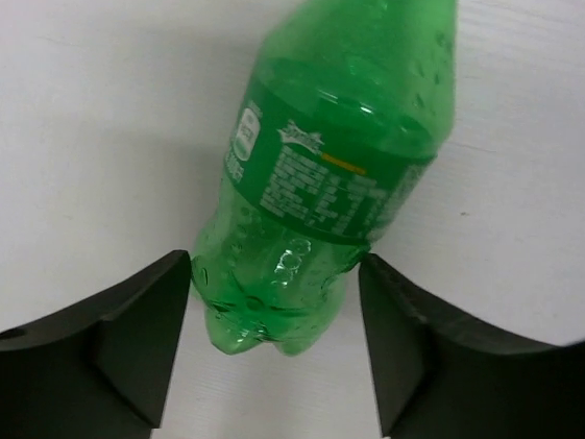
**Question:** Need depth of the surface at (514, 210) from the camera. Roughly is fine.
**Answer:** ~17 centimeters

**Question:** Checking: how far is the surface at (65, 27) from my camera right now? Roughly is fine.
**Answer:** ~15 centimeters

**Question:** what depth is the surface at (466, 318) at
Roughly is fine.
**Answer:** ~9 centimeters

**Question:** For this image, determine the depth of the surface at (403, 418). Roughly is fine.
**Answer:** ~9 centimeters

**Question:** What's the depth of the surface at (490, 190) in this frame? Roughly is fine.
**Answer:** ~17 centimeters

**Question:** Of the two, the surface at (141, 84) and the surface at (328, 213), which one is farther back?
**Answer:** the surface at (141, 84)

